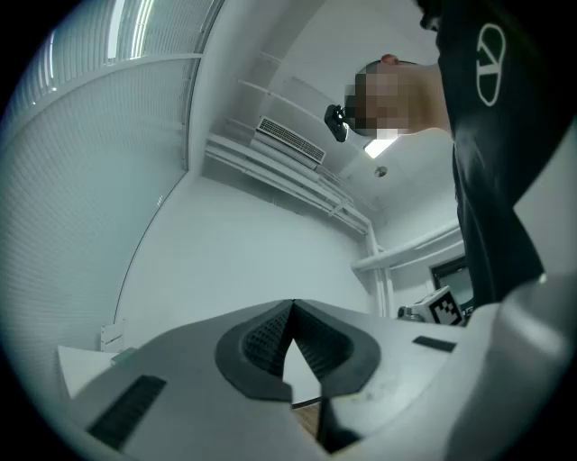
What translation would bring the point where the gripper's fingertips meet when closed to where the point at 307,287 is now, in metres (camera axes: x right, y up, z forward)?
(0.229, -0.695, 1.585)

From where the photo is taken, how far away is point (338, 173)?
223.5cm

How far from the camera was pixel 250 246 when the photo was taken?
1.600 metres

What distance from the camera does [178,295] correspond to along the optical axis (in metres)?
0.971

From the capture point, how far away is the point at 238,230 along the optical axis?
5.342 feet

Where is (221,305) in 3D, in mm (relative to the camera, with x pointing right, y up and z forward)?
(-661, -726, 1135)

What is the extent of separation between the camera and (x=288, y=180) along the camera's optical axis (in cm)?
191.3

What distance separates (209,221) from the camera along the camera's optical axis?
4.897 feet

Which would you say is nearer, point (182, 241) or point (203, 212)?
point (182, 241)

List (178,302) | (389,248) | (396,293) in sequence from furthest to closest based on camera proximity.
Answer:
(389,248)
(396,293)
(178,302)

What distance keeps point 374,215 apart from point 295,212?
1.812m

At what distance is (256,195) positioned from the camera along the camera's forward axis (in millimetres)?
2057

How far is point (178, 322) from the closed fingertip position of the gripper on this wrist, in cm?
145.9

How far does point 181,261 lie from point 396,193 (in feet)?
11.821

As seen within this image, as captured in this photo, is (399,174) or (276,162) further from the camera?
(399,174)

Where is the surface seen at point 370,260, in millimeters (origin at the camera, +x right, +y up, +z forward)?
(1300, -480, 1964)

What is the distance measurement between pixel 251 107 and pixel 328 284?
2.890 metres

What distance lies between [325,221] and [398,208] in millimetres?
1484

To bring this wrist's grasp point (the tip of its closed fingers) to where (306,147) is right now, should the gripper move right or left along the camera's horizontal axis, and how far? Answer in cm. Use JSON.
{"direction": "right", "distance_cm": 20.1}

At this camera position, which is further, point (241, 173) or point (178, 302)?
point (241, 173)

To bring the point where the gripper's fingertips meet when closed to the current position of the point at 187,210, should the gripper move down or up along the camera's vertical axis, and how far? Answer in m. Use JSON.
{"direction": "up", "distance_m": 0.302}

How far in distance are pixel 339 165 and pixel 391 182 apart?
3.601ft

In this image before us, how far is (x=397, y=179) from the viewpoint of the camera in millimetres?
2065

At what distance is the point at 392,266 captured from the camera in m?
1.980

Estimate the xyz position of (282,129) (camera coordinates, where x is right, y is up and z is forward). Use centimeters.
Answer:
(-8.9, 125.9, 144.7)

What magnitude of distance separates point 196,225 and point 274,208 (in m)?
1.138

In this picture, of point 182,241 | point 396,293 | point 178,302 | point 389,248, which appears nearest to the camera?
point 178,302
